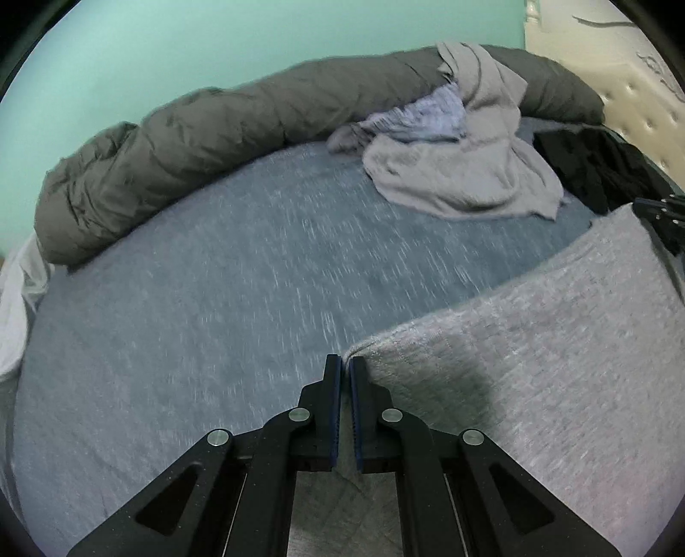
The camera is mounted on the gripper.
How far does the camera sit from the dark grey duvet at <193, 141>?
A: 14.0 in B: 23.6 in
A
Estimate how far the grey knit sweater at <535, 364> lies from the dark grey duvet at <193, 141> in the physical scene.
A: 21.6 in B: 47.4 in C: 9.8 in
A
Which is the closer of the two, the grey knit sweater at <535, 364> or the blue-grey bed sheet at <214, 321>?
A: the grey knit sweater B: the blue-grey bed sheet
A
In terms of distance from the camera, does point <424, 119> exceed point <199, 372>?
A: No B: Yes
B
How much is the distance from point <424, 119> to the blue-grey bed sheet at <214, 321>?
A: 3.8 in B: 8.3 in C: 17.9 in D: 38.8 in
C
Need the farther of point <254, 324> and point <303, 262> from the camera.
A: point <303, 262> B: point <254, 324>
A
